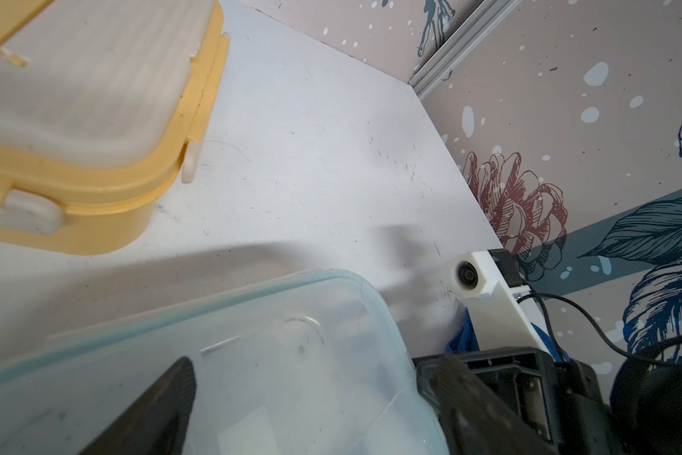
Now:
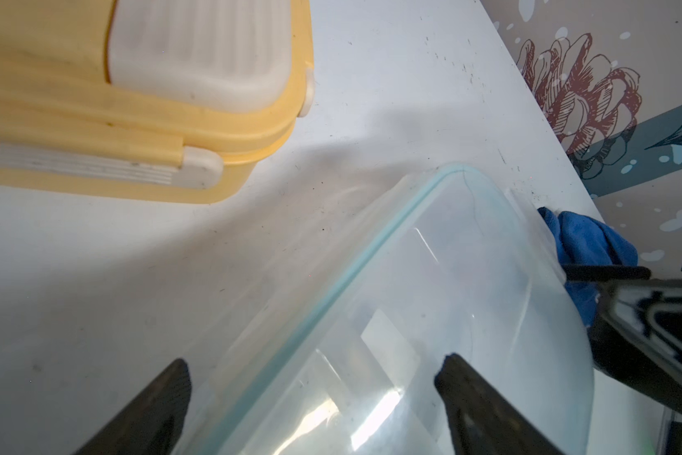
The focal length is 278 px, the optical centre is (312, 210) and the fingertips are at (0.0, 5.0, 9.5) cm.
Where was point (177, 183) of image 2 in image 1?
[8, 224]
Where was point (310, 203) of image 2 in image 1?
[209, 269]
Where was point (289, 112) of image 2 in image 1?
[148, 175]
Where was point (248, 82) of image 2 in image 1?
[93, 142]
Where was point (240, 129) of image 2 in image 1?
[80, 182]
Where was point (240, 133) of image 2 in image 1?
[77, 185]
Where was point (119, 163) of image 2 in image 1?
out of view
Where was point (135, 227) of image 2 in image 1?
out of view
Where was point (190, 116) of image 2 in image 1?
[25, 164]
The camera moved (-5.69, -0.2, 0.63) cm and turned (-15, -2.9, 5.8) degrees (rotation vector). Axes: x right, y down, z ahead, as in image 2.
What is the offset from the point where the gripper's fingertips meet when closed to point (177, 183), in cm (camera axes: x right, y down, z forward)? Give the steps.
Same point in image 1: (8, 224)
Lens distortion: small
With the camera's turn undone = (8, 224) rotated by (15, 2.9, -5.8) degrees = (35, 181)
Disparity in x = 35 - 177 = -142 px
Pixels from centre = 35 - 312 = -277 px
Depth = (focal length * move right - pixels from centre * move ahead) / disparity = (278 * (-5.69) - (-277) * 0.63) / (-142) = (-1581.82 - (-174.51)) / (-142) = -1407.31 / (-142) = 9.9 cm
Right of the camera = (x - centre x) * depth / focal length = (177 - 312) * 9.9 / 278 = -4.8 cm
Down from the camera = (y - centre y) * depth / focal length = (183 - 210) * 9.9 / 278 = -1.0 cm
Offset = (right, down, depth) - fingertips = (-4.8, -1.0, 9.9) - (0.0, 5.0, 9.5) = (-4.8, -6.0, 0.4) cm
Between the fingers? no
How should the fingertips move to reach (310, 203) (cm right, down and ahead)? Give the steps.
Same point in image 1: (209, 269)
Lens distortion: small
With the camera's turn undone = (209, 269) rotated by (15, 2.9, -5.8) degrees = (230, 204)
Disparity in x = 230 - 310 = -80 px
Pixels from centre = 230 - 312 = -82 px
Depth = (focal length * move right - pixels from centre * move ahead) / disparity = (278 * (-5.69) - (-82) * 0.63) / (-80) = (-1581.82 - (-51.66)) / (-80) = -1530.16 / (-80) = 19.1 cm
Right of the camera = (x - centre x) * depth / focal length = (310 - 312) * 19.1 / 278 = -0.1 cm
Down from the camera = (y - centre y) * depth / focal length = (203 - 210) * 19.1 / 278 = -0.5 cm
Offset = (right, down, depth) - fingertips = (-0.1, -0.5, 19.1) - (0.0, 5.0, 9.5) = (-0.1, -5.5, 9.6) cm
Between the fingers? no
